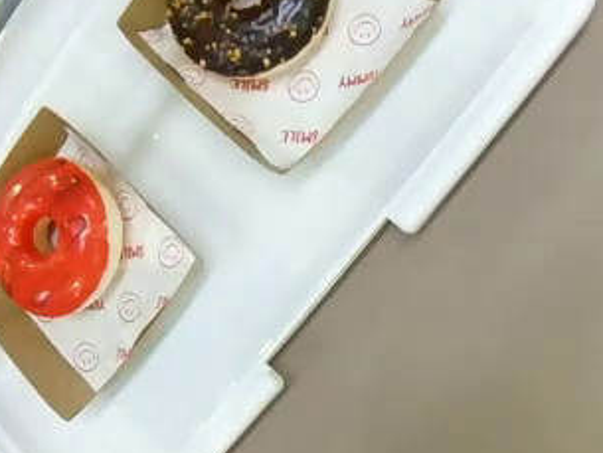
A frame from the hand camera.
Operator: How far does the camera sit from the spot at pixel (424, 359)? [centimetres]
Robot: 35.9
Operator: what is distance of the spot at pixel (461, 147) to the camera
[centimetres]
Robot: 35.6
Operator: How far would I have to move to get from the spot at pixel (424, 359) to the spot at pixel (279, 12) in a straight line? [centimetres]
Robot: 19.4
